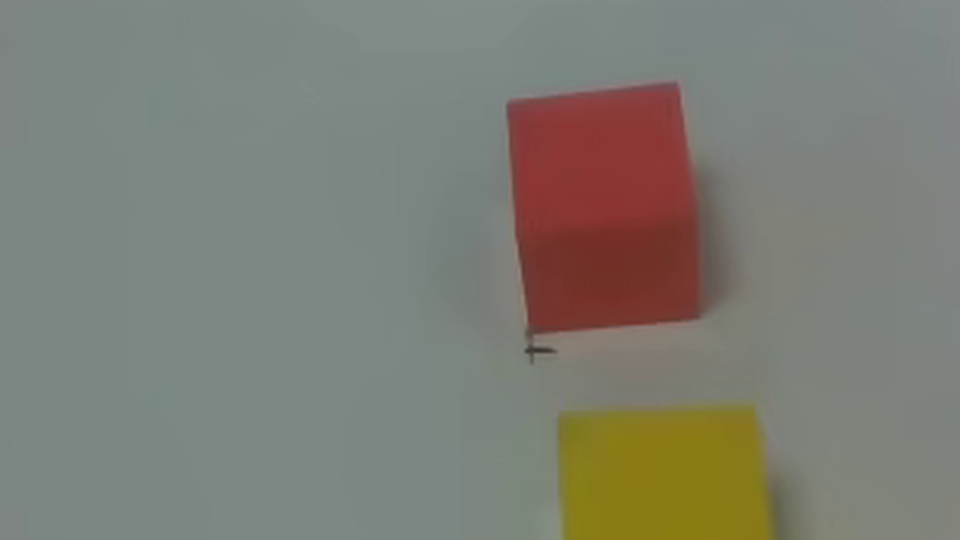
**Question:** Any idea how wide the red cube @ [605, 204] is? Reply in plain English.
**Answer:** Around 0.039 m across.

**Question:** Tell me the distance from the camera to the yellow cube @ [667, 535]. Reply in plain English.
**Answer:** 0.356 m.

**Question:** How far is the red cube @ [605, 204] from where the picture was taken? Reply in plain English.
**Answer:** Close to 0.407 m.

